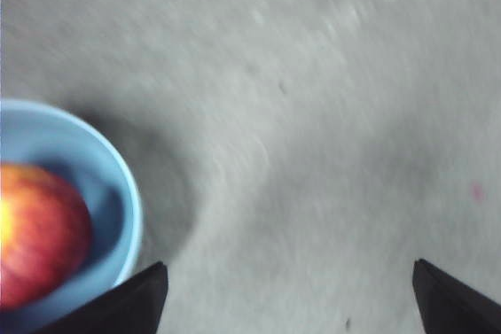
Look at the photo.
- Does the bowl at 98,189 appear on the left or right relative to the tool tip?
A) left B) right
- A
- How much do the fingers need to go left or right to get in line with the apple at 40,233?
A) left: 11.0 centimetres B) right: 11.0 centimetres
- A
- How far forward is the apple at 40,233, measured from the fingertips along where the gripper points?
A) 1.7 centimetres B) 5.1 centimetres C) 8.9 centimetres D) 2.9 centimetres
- B
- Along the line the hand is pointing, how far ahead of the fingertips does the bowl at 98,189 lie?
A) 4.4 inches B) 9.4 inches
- A
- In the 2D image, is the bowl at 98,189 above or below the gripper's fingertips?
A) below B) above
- B
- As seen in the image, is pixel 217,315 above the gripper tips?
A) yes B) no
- B
